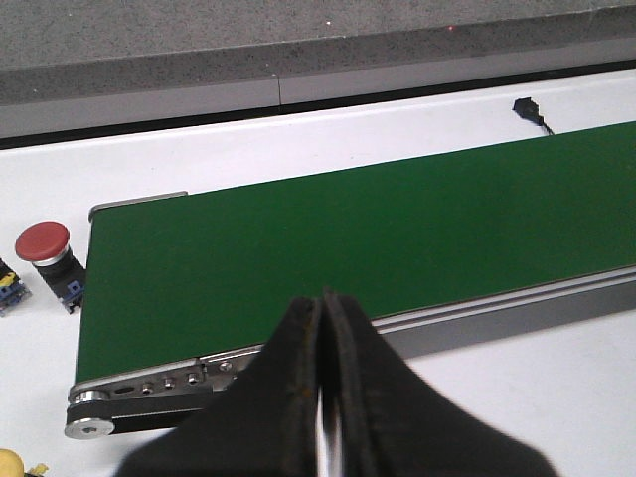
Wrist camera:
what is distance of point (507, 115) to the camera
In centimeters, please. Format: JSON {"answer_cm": 58.8}
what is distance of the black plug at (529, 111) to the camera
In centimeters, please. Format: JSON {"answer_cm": 57.7}
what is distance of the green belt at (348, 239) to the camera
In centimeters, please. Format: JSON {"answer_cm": 37.7}
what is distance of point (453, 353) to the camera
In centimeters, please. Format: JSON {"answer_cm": 38.8}
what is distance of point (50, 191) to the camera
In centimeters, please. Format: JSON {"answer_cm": 51.1}
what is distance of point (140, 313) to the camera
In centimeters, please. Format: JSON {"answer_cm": 33.6}
